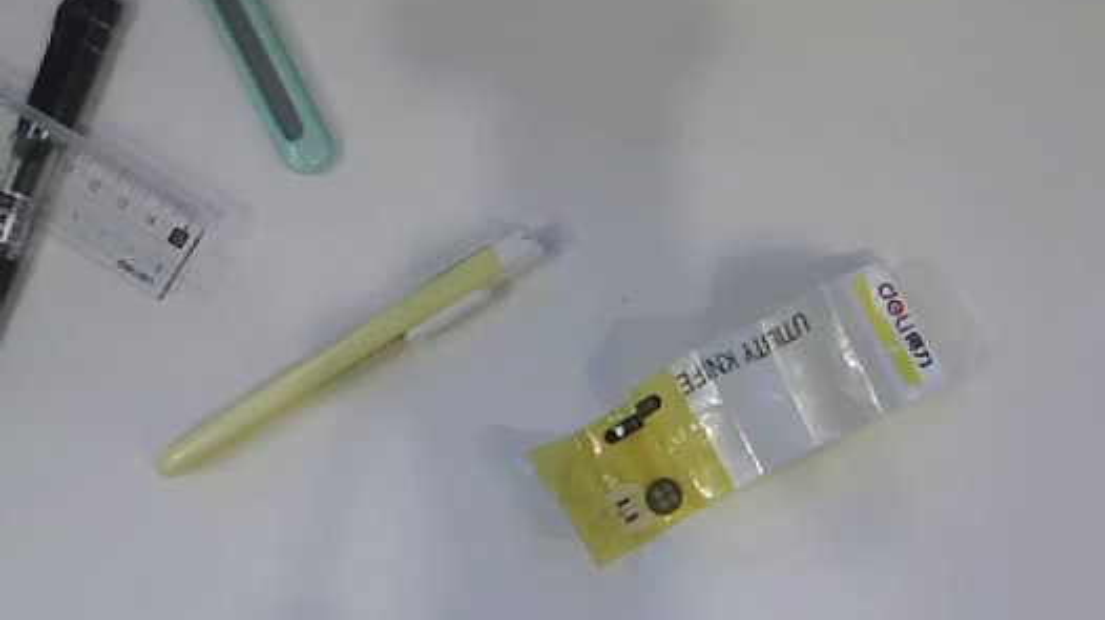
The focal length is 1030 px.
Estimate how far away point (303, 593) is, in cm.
30.9
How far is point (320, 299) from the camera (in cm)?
31.2
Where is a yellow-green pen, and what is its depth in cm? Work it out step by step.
Pixel: (459, 291)
Edges: (164, 474), (543, 239)
Size in the image = sqrt((543 - 164)^2 + (474 - 239)^2) = 446 px
Physical size: about 12.9 cm
Depth = focal length * physical size / size in the image = 1030 * 12.9 / 446 = 29.8 cm
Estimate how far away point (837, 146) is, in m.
0.308
